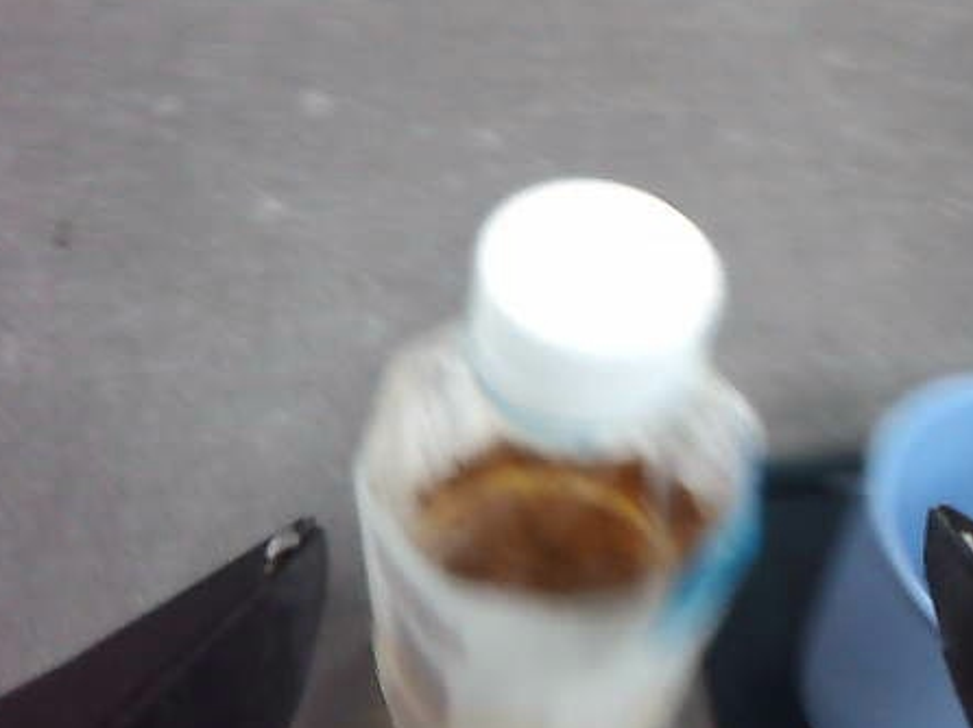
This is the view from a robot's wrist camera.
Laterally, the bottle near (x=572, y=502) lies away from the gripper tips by 0.009 m left.
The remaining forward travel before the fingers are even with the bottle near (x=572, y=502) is 0.011 m.
